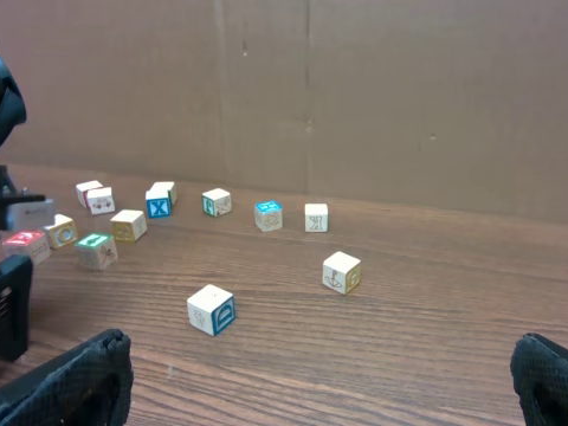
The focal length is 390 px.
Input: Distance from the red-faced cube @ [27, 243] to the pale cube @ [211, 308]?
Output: Roughly 0.258 metres.
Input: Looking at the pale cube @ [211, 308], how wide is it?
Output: Roughly 0.045 metres.
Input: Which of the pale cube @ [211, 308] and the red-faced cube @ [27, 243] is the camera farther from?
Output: The red-faced cube.
